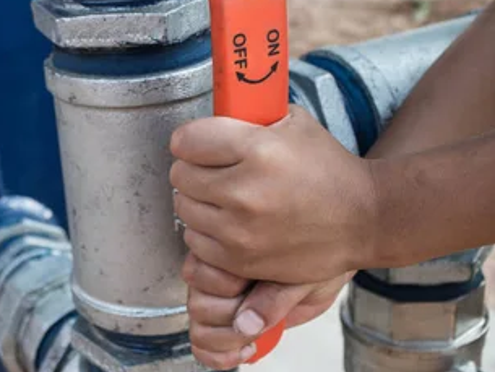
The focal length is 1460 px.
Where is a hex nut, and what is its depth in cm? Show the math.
Location: (120, 21)
Edges: (36, 25), (208, 20)
Span in the image = √((208 - 36)² + (25 - 20)²) = 172 px
Physical span ≈ 8.5 cm
Depth = focal length · physical span / span in the image = 1460 · 8.5 / 172 = 72.2 cm
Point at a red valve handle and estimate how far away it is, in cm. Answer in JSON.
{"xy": [247, 43], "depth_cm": 67.6}
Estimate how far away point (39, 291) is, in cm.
93.9
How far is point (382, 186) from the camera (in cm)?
70.6
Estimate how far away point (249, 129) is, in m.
0.68
